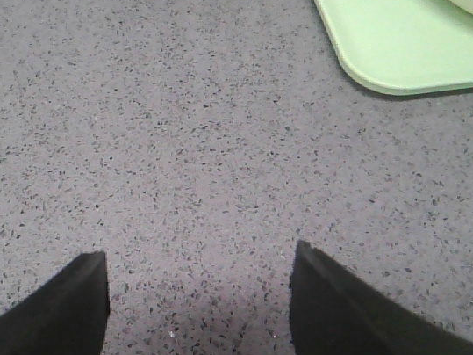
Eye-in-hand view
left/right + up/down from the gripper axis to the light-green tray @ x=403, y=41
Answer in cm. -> 14.6 cm right, then 5.5 cm up
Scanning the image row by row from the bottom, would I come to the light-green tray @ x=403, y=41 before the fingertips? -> no
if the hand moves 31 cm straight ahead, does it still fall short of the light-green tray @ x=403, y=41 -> no
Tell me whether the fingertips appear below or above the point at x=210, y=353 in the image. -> above
